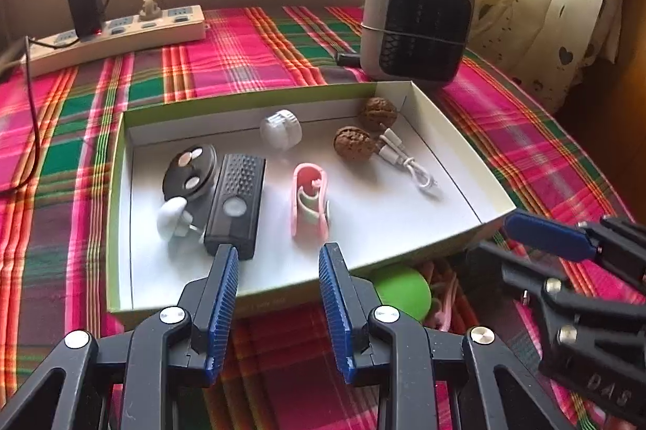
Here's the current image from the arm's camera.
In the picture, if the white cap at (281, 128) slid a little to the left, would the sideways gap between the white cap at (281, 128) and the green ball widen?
Yes
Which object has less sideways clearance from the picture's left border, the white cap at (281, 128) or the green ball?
The white cap
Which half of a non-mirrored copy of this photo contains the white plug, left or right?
Left
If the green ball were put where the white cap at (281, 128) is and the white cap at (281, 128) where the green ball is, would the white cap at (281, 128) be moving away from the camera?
No
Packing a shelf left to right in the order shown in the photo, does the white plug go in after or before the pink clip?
Before
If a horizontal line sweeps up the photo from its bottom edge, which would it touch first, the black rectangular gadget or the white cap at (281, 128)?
The black rectangular gadget
